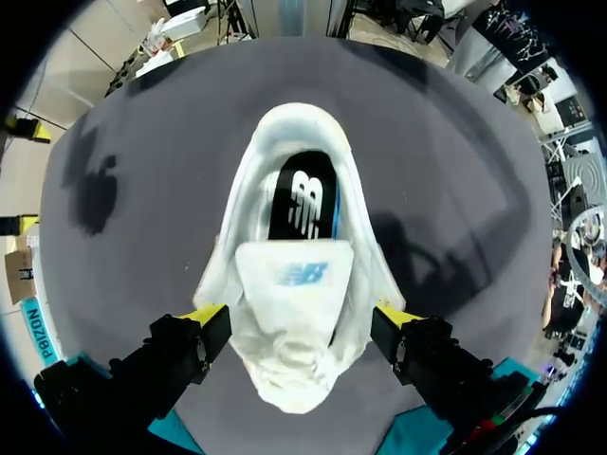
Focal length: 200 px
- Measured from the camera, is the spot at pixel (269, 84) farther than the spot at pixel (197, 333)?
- yep
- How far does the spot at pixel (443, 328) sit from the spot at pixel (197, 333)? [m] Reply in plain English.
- The actual distance between the spot at pixel (197, 333) and the spot at pixel (443, 328) is close to 0.102m.
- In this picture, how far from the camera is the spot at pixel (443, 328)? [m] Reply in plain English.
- The range from the camera to the spot at pixel (443, 328) is 0.061m.
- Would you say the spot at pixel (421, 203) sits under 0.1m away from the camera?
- nope
